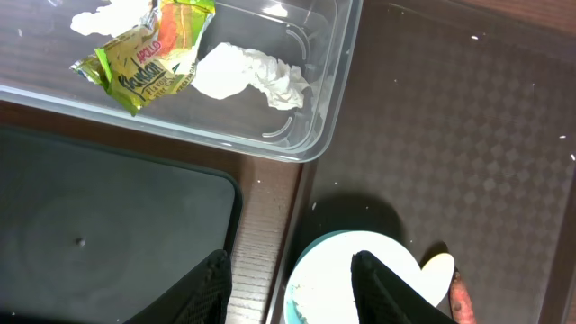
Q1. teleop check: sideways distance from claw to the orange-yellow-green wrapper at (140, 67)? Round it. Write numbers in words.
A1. Eleven centimetres to the left

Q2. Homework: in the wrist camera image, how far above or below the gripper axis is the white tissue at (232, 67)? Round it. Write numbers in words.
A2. Four centimetres up

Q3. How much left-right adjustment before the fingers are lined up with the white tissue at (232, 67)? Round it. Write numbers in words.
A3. Five centimetres to the left

